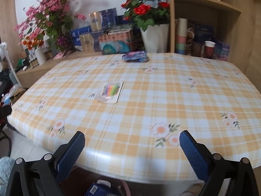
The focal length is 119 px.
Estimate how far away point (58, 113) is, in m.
0.314
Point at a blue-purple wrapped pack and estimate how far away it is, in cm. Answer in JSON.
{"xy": [136, 56], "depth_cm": 53.2}
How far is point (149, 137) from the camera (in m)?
0.236
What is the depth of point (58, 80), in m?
0.498
